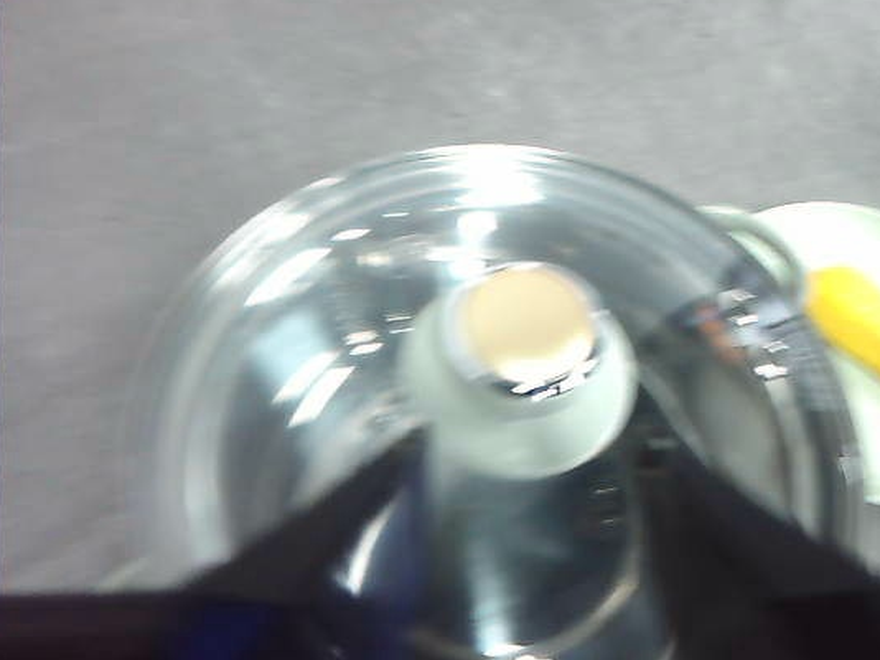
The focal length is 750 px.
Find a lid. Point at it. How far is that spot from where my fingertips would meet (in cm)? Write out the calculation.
Where the fingertips would meet: pixel (532, 446), depth ~ 13.3 cm
Lid: pixel (523, 306), depth ~ 21.3 cm
Forward = object depth - fingertip depth = 21.3 - 13.3 = 8.0 cm
Right of the fingertips ~ -0.3 cm
Down from the fingertips ~ -2.4 cm
Total distance = sqrt(forward**2 + right**2 + down**2) = sqrt(8.0**2 + (-0.3)**2 + (-2.4)**2) = 8.4 cm
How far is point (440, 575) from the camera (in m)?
0.234
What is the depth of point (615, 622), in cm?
29.3
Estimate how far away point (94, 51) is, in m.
0.529
